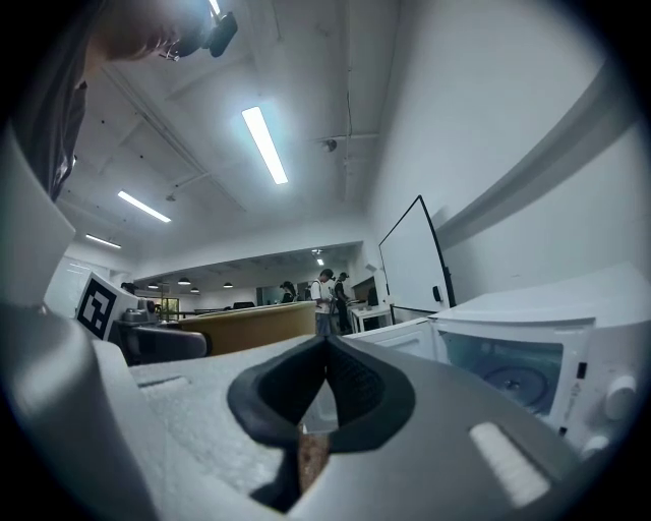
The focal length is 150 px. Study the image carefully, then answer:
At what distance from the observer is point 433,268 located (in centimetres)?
101.0

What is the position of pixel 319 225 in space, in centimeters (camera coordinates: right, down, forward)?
(-14.5, -75.9, 334.3)

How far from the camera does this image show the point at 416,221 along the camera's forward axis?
1.16 metres

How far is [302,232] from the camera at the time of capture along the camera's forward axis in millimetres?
3325

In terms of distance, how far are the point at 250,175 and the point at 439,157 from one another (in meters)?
2.91

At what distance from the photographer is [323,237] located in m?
3.28

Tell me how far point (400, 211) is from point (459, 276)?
1.02 m

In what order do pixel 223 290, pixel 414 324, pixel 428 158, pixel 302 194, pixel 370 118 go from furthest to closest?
pixel 223 290, pixel 302 194, pixel 370 118, pixel 428 158, pixel 414 324

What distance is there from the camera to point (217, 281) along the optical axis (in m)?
4.76

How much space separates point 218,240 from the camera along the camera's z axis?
11.090 feet

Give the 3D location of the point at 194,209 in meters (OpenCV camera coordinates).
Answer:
(-3.351, -1.291, 3.112)

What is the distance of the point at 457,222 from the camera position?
3.310 ft

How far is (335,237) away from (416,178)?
7.009 ft

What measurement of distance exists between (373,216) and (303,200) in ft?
5.52

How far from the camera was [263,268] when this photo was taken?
16.037 feet

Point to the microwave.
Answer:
(530, 356)

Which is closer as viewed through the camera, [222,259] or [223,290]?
[222,259]
